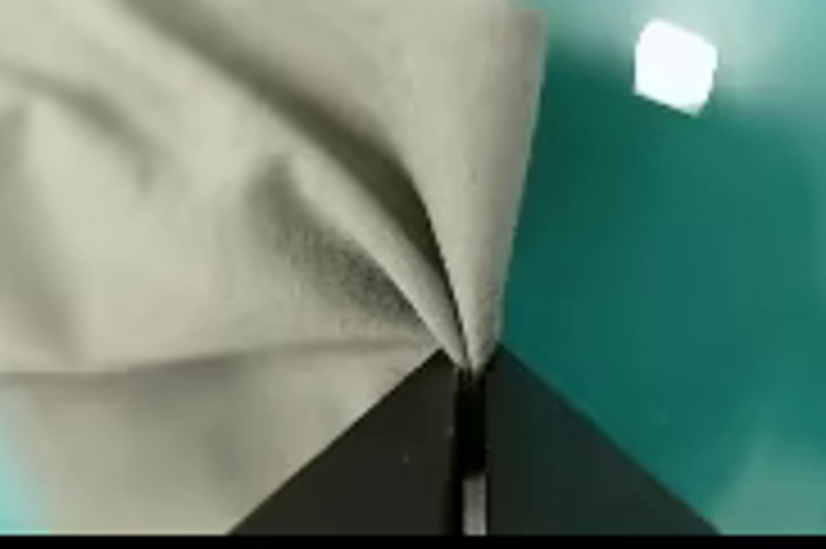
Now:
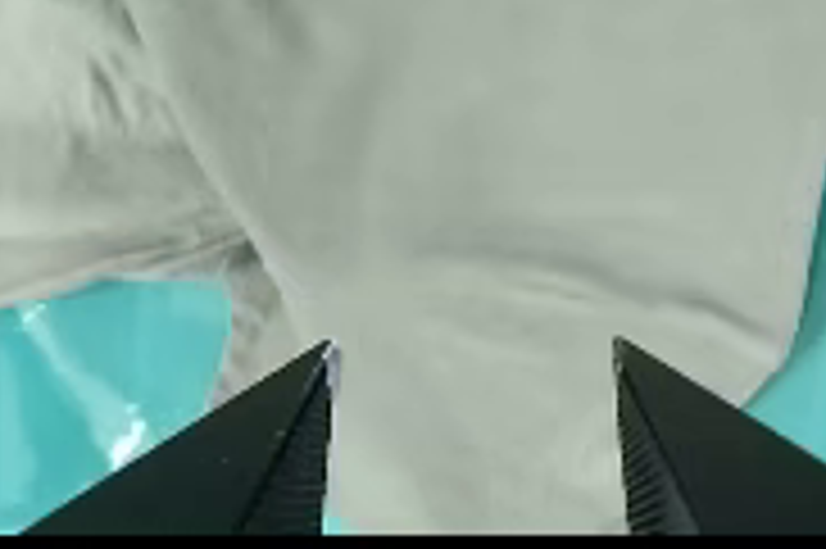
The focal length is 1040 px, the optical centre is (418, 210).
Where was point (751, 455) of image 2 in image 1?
on the gripper
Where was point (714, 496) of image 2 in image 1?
on the gripper
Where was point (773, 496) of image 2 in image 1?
on the gripper
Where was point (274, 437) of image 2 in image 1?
on the gripper
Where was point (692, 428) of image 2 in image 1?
on the gripper
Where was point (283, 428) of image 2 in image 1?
on the gripper
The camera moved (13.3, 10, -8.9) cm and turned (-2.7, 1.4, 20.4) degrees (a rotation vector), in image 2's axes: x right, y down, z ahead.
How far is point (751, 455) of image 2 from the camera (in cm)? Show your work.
In image 1: it moves with the camera, so can't triangulate
Depth by eye: about 12.5 cm
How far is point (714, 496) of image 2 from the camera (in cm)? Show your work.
In image 1: it moves with the camera, so can't triangulate
Depth by eye: about 12.4 cm
